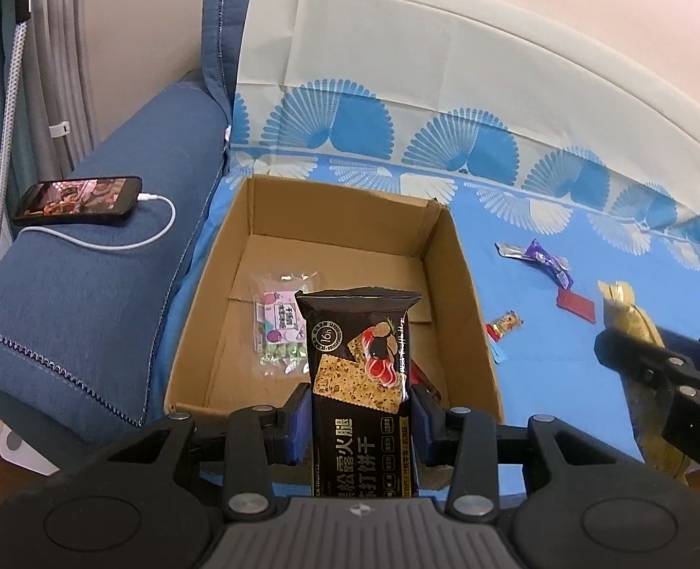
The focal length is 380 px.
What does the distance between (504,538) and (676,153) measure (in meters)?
1.230

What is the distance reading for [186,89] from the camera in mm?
656

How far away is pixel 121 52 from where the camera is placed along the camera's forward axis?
74.8cm

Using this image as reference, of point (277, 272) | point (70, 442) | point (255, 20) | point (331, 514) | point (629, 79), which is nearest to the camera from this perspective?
point (331, 514)

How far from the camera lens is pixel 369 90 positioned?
2.308 feet

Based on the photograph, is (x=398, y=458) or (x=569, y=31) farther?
(x=569, y=31)

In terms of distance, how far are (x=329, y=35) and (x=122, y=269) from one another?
0.585 m

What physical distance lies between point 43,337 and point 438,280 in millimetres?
468

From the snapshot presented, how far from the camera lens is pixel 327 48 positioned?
64.8 cm

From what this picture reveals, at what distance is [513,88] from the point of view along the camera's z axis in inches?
27.61

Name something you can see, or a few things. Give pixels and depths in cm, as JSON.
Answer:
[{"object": "red sachet", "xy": [577, 307], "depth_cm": 60.9}, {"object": "black cracker packet", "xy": [360, 362], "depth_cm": 14.9}, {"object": "phone", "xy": [78, 201], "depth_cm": 34.6}, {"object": "open cardboard box", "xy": [230, 284], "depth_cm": 47.5}, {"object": "blue fan-patterned sheet", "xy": [554, 243], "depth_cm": 73.5}]

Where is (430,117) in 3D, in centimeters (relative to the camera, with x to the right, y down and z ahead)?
(16.6, -35.4, 74.0)

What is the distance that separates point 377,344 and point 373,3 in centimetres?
73.0

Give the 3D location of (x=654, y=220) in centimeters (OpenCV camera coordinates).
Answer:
(90.5, -20.2, 86.3)

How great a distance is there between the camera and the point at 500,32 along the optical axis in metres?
0.630

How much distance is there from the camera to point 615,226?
0.829 m

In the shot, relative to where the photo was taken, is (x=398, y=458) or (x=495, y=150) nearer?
(x=398, y=458)

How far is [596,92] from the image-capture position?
2.268ft
